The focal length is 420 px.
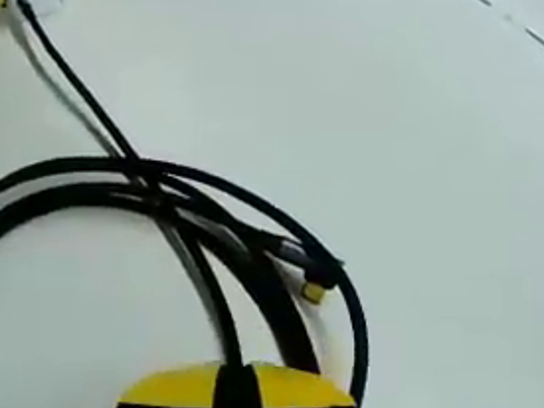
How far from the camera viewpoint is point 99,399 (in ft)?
0.38

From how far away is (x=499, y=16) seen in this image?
40.2cm

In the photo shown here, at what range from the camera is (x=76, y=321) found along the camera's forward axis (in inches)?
5.07

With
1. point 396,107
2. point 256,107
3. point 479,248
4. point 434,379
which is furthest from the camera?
point 396,107

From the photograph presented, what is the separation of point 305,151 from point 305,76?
0.213 feet

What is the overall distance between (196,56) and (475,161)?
175 millimetres

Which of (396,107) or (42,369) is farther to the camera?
(396,107)

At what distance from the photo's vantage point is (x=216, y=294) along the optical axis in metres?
0.14

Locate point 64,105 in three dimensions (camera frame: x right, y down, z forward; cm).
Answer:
(-10.7, -5.0, 19.2)

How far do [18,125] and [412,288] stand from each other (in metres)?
0.20

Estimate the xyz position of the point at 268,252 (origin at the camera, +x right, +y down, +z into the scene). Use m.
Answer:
(-0.001, 0.018, 0.154)

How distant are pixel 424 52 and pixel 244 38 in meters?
0.14

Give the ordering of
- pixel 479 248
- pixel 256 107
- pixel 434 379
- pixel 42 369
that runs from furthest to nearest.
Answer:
pixel 256 107 → pixel 479 248 → pixel 434 379 → pixel 42 369

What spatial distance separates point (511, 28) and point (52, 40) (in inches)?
17.94

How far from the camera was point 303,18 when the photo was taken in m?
0.29

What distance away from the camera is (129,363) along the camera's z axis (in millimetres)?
124

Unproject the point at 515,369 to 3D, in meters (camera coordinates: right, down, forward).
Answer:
(0.103, 0.070, 0.144)

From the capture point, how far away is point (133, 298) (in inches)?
5.48

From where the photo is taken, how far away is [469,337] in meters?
0.15

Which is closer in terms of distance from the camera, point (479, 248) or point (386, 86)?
point (479, 248)

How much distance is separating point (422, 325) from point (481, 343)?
3.0 centimetres

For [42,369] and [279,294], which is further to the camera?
[279,294]

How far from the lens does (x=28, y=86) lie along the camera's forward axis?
198 mm
